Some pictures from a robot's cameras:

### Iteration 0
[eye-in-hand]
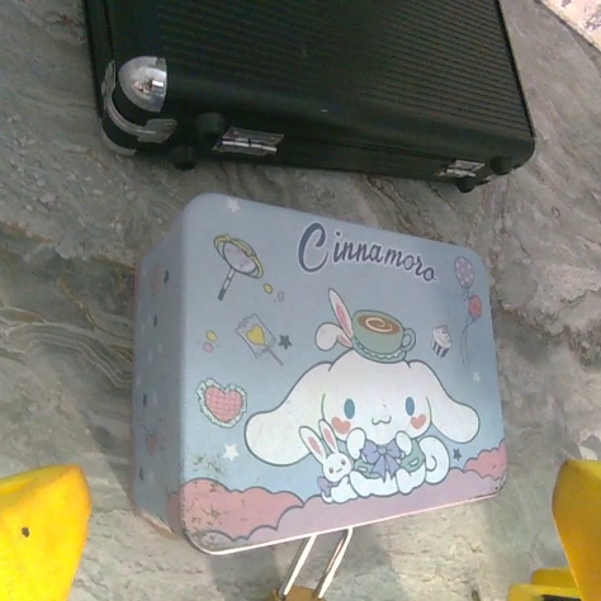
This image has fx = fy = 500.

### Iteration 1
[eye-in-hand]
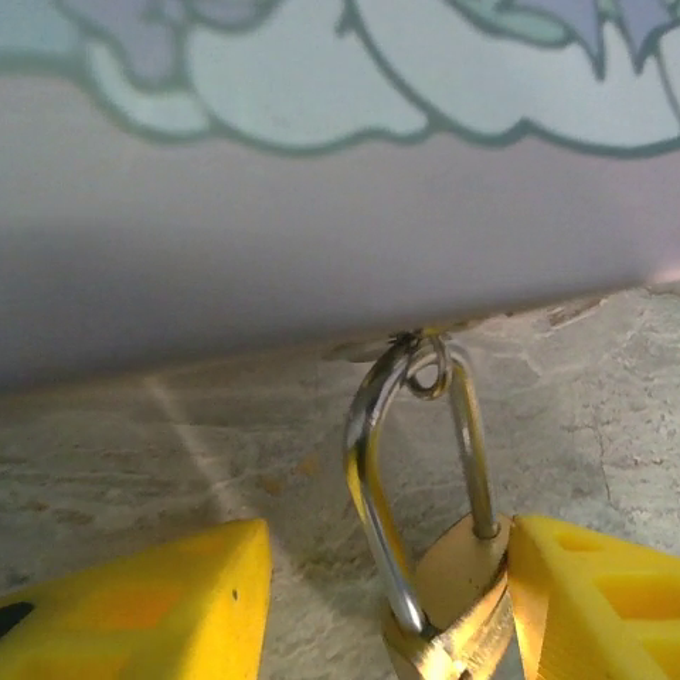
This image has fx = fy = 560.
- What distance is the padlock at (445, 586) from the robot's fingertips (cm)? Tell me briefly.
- The fingertips are 1.2cm from the padlock at (445, 586).
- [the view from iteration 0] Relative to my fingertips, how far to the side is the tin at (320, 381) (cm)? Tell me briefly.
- About 0.1cm right, I think.
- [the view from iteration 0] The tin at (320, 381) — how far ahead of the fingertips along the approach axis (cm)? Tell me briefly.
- That'd be 9.9cm.
